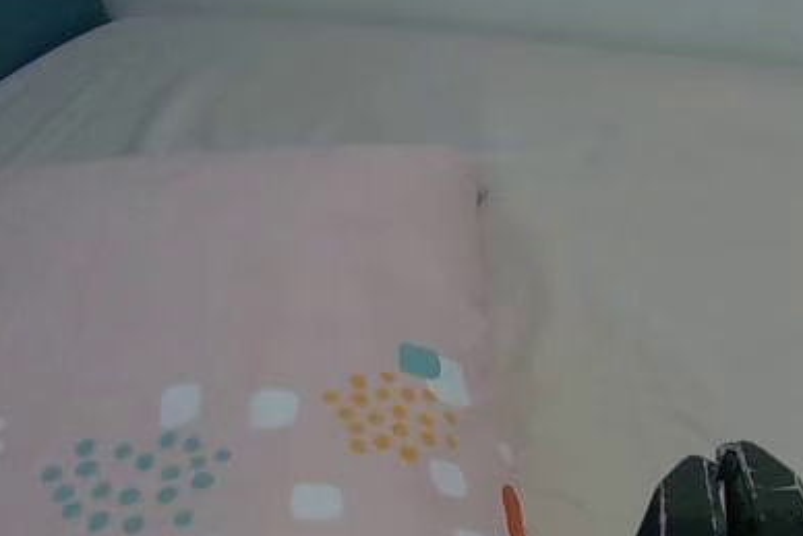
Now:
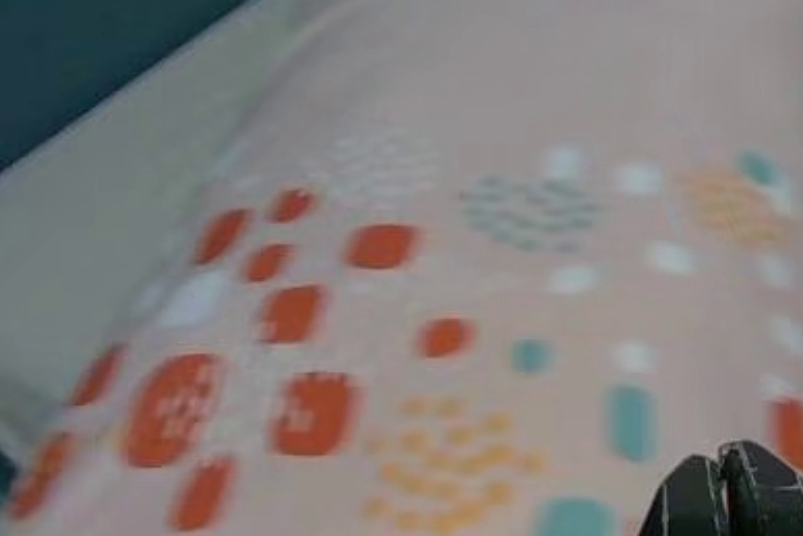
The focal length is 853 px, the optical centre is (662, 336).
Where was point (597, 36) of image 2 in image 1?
[218, 240]
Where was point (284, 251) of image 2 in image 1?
out of view
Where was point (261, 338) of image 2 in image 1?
out of view
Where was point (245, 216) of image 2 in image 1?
out of view
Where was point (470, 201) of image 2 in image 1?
[55, 481]
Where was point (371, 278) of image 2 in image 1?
out of view
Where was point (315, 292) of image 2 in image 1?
out of view
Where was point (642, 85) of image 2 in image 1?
[275, 292]
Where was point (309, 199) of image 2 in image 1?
out of view
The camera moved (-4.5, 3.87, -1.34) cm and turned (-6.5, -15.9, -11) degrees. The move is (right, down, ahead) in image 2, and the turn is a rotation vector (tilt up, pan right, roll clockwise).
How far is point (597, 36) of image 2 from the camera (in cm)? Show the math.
In image 1: (218, 240)
Lens distortion: small
Without the rotation = (218, 240) rotated by (6.5, 15.9, 11) degrees = (512, 98)
Disparity in x = 512 - 597 = -85 px
Pixels from centre = 512 - 662 = -150 px
Depth = (focal length * move right - pixels from centre * move ahead) / disparity = (853 * (-4.5) - (-150) * (-1.34)) / (-85) = (-3838.5 - 201) / (-85) = -4039.5 / (-85) = 47.5 cm
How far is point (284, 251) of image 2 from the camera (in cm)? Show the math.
In image 1: out of view, so can't triangulate
Estimated depth: about 35.1 cm
